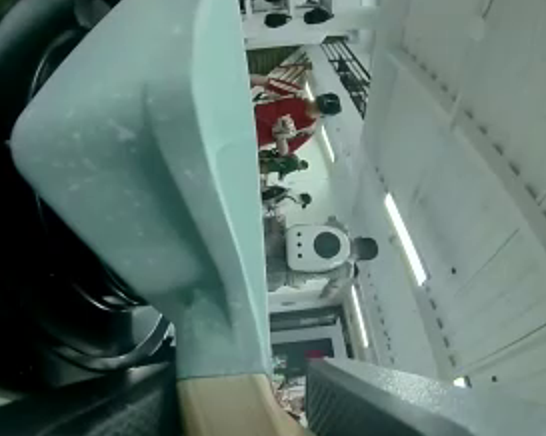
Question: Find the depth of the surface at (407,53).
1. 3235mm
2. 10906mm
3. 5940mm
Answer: 1

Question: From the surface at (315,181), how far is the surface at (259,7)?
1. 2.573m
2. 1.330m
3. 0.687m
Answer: 1

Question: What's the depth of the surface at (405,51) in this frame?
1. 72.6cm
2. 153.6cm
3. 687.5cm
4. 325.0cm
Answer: 4

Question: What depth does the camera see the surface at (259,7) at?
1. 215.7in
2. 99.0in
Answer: 2

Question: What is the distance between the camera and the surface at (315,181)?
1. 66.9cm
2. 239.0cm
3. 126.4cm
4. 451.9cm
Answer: 4

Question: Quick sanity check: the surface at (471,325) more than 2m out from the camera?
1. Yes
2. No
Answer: 1

